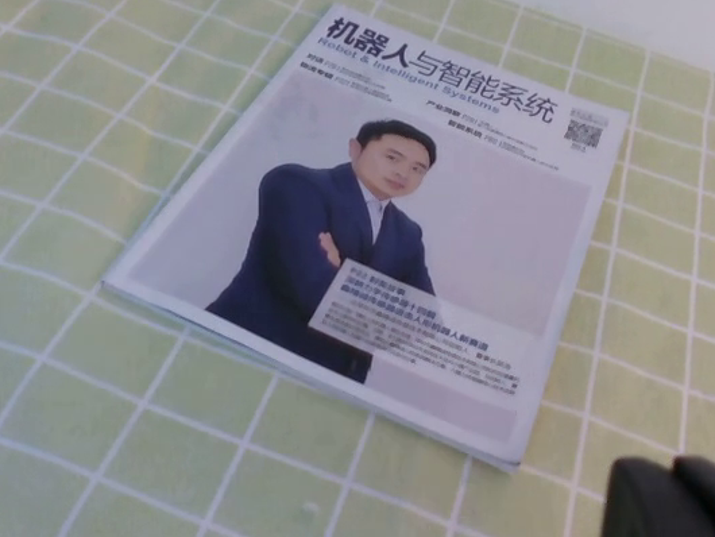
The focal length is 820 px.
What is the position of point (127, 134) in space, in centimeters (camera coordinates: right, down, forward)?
(-12.6, -7.4, 45.2)

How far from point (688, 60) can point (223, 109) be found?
343mm

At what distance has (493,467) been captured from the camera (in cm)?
36.5

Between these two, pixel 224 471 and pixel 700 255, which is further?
pixel 700 255

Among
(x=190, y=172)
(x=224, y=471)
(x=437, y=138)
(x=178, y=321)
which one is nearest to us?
(x=224, y=471)

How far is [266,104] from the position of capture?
0.489 m

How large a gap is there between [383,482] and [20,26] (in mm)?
344

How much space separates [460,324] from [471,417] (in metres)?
0.053

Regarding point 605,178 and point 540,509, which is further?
point 605,178

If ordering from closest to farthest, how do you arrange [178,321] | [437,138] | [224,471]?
[224,471], [178,321], [437,138]

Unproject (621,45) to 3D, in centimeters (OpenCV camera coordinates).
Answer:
(18.9, -16.0, 60.2)

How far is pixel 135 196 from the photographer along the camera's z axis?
426 millimetres

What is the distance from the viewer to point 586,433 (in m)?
0.387

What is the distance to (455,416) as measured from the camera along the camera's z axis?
0.376 m

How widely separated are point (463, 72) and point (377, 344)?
0.234 meters

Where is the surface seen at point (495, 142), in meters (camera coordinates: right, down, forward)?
(0.085, -0.077, 0.508)

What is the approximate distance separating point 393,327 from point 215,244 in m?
0.099

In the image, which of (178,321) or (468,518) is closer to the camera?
(468,518)

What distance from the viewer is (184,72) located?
49.4 centimetres

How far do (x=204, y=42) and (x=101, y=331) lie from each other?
22.3 centimetres

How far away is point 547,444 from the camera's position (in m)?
0.379

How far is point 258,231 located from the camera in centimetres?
42.4

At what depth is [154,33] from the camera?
1.673 ft
